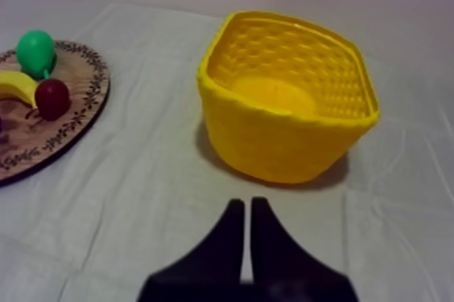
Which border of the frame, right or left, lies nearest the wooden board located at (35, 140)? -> Left.
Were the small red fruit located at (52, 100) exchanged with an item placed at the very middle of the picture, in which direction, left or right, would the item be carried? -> Left.
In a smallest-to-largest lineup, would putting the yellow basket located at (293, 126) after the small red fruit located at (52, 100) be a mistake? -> No.
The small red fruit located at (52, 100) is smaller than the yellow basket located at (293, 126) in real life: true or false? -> True.
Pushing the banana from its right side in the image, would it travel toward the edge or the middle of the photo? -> The edge.
